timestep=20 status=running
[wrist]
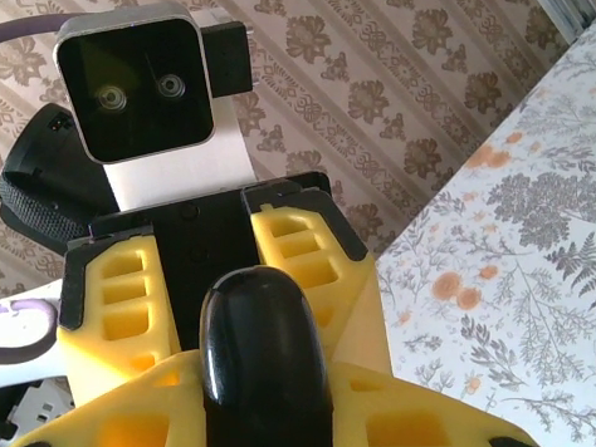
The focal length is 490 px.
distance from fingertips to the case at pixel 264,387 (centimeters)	2.2
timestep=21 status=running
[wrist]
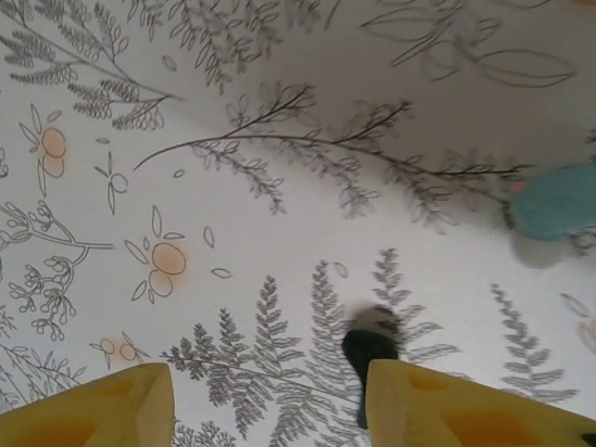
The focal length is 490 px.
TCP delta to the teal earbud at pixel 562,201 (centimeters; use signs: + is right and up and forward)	6.6, 2.5, 2.8
